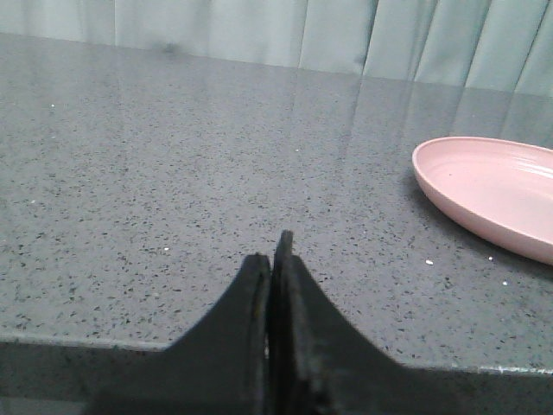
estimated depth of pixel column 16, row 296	19.9 centimeters
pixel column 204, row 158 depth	36.2 centimeters
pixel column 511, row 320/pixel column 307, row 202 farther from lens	pixel column 307, row 202
